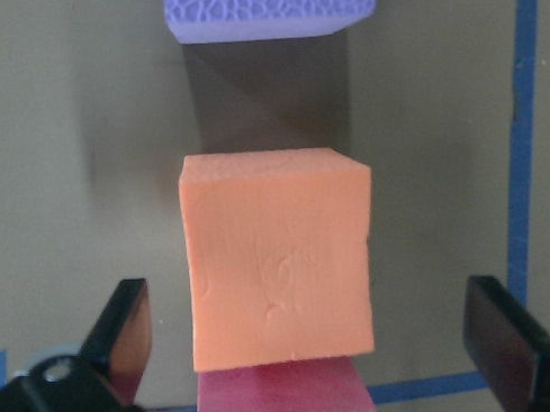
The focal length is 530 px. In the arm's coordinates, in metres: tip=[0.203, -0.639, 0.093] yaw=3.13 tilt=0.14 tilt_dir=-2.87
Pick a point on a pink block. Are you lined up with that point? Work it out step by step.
Pink block: pixel (318, 395)
Where the gripper would land: (305, 284)
Error right in the image ≈ 0.007 m
Error up in the image ≈ -0.047 m
Image right, in the arm's axes = (cos(yaw), sin(yaw)) = (cos(3.13), sin(3.13)) = (-1.000, 0.012)
Image up, in the arm's axes = (-sin(yaw), cos(yaw)) = (-0.012, -1.000)
Move = error right * image right + error up * image up = 0.007 * (-1.000, 0.012) + (-0.047) * (-0.012, -1.000) = (-0.006, 0.047) m
Goal = tip + move = (0.203, -0.639) + (-0.006, 0.047) = (0.197, -0.592) m
Length of the move = sqrt((-0.006)^2 + 0.047^2) = 0.047 m
Lined up (within 0.02 m)? 0.047 >= 0.02, so no
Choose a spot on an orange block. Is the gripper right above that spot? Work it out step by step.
Orange block: pixel (276, 221)
Where the gripper would land: (305, 284)
Error right in the image ≈ -0.009 m
Error up in the image ≈ 0.020 m
Image right, in the arm's axes = (cos(yaw), sin(yaw)) = (cos(3.13), sin(3.13)) = (-1.000, 0.012)
Image up, in the arm's axes = (-sin(yaw), cos(yaw)) = (-0.012, -1.000)
Move = error right * image right + error up * image up = -0.009 * (-1.000, 0.012) + 0.020 * (-0.012, -1.000) = (0.009, -0.020) m
Goal = tip + move = (0.203, -0.639) + (0.009, -0.020) = (0.212, -0.659) m
Length of the move = sqrt(0.009^2 + (-0.020)^2) = 0.022 m
Lined up (within 0.02 m)? 0.022 >= 0.02, so no
